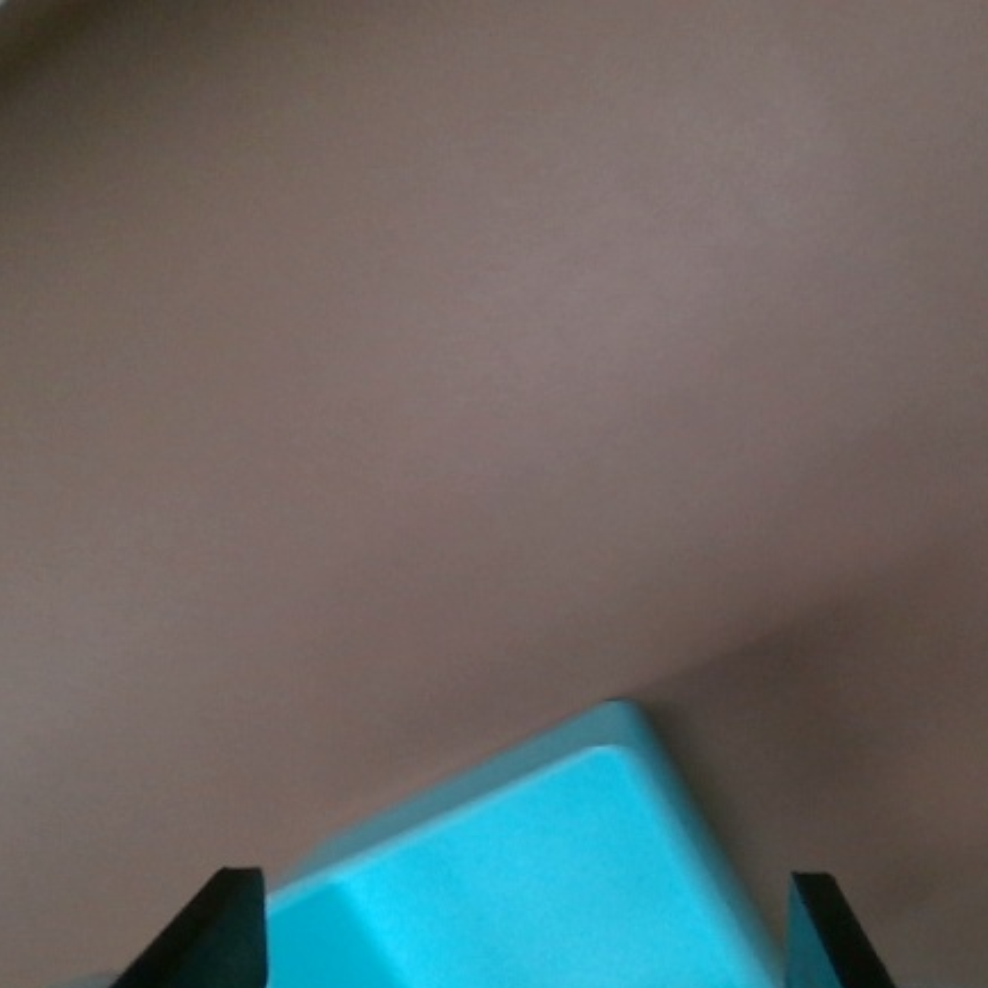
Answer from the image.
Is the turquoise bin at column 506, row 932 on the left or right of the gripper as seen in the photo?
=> left
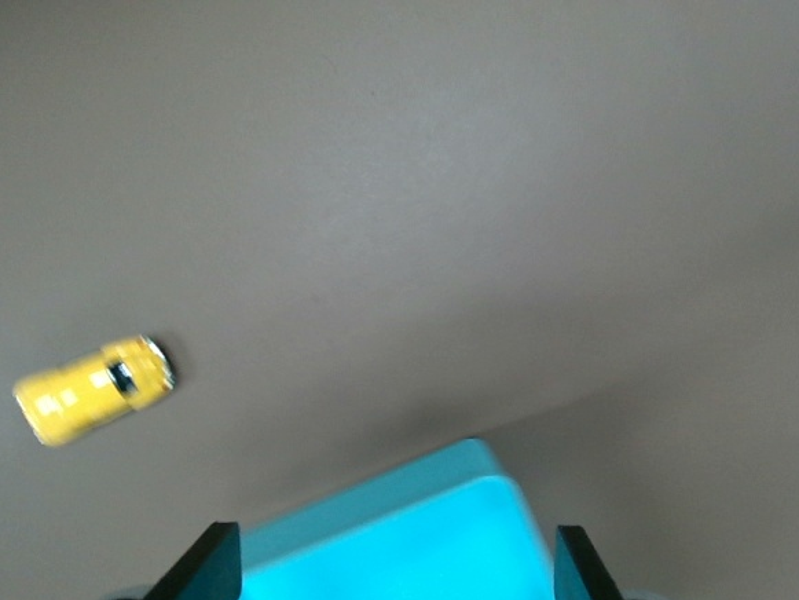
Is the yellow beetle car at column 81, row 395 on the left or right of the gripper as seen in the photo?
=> left
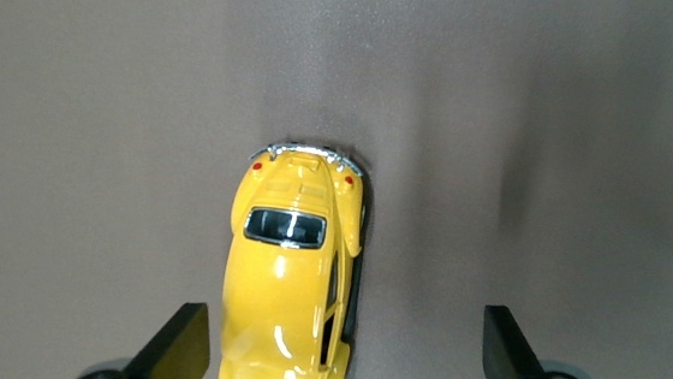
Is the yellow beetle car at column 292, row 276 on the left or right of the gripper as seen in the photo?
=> left
